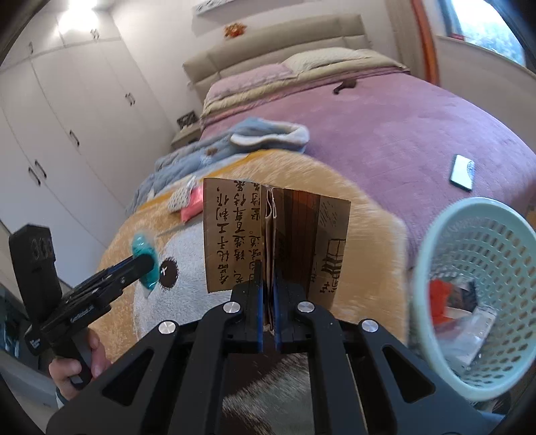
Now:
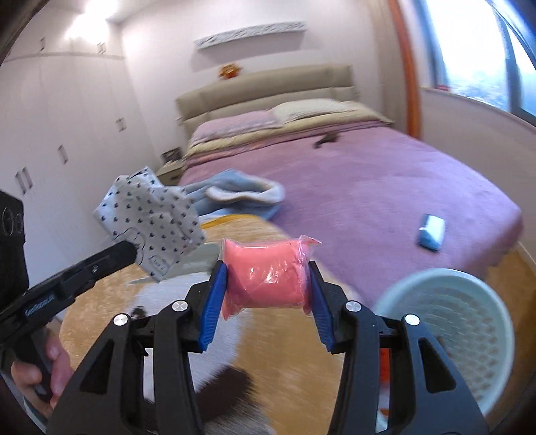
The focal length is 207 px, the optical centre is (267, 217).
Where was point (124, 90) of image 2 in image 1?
[126, 67]
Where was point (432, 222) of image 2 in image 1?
[462, 162]
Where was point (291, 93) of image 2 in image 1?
[302, 44]
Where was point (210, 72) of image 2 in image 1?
[214, 33]
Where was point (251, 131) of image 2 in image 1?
[266, 83]
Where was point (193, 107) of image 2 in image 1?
[202, 70]
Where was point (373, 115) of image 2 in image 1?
[389, 62]
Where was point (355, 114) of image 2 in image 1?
[371, 61]
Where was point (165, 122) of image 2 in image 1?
[175, 89]
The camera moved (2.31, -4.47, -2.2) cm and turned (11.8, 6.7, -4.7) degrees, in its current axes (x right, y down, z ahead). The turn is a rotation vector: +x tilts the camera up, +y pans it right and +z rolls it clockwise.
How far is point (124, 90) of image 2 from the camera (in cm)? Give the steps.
Same point in image 1: (126, 67)
Lens distortion: too large to triangulate
Estimated depth ≈ 144.9 cm
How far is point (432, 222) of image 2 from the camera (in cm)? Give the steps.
Same point in image 1: (462, 162)
Lens distortion: too large to triangulate
Estimated depth ≈ 50.6 cm
